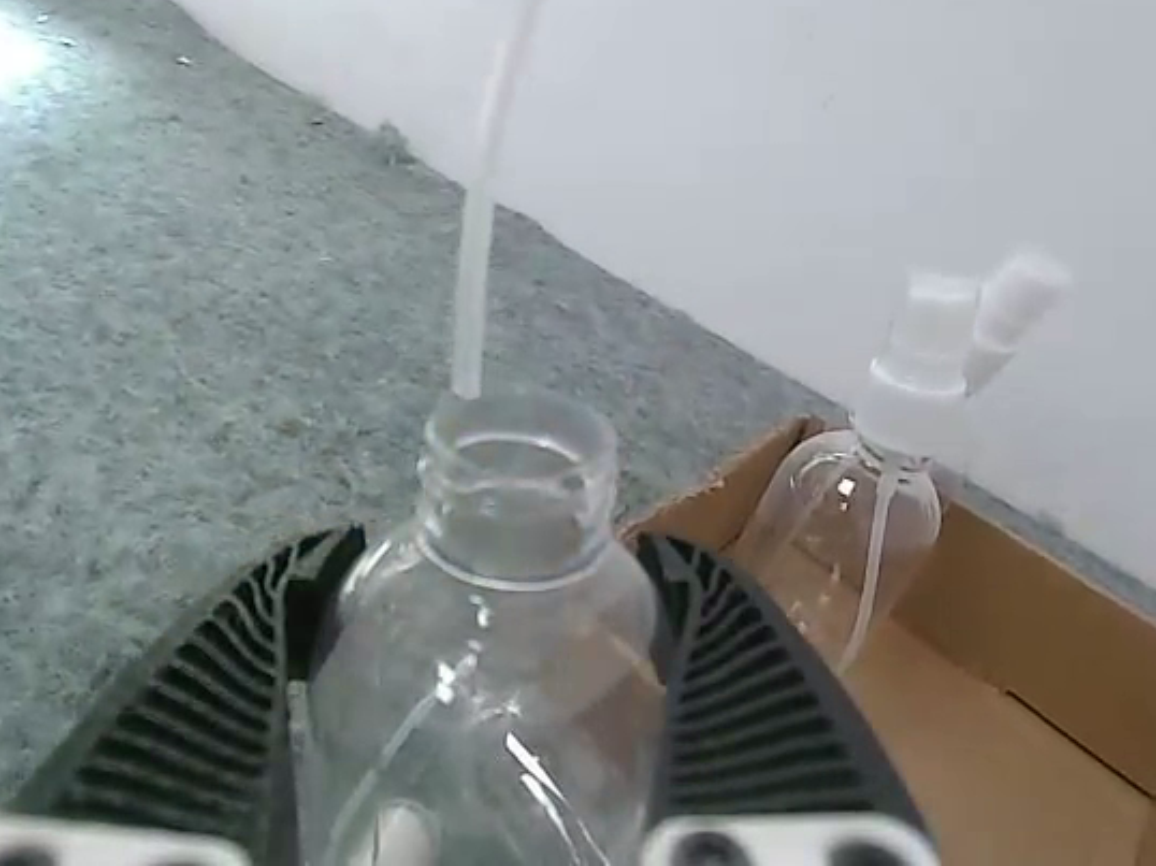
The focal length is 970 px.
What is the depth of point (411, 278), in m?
0.475
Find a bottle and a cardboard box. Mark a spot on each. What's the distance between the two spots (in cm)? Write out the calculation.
Bottle: at (486, 688), depth ≈ 10.6 cm
Cardboard box: at (1021, 695), depth ≈ 33.7 cm
Offset across the image ≈ 19.7 cm
Depth offset = 33.7 − 10.6 = 23.1 cm
Straight-line distance = √(offset across the image² + depth offset²) = √(19.7² + 23.1²) = 30.4 cm
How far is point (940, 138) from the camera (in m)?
0.438
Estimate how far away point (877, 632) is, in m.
0.352
